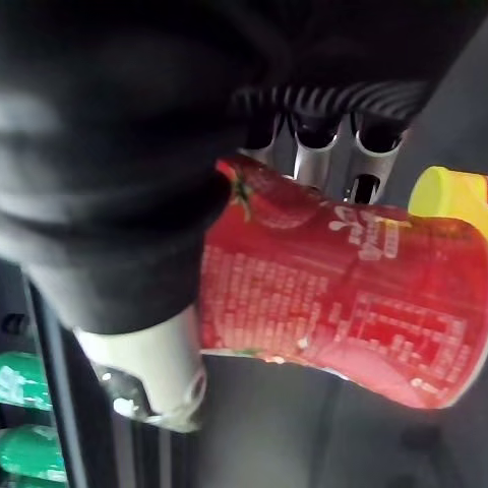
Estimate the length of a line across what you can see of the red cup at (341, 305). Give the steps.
Physical size ~ 5.3 cm
Endpoints: (324, 370), (368, 206)
Size in pixels = sqrt((368 - 324)**2 + (370 - 206)**2) = 170 px
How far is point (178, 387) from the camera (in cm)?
7.4
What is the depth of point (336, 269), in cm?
8.7
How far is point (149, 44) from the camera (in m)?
0.04
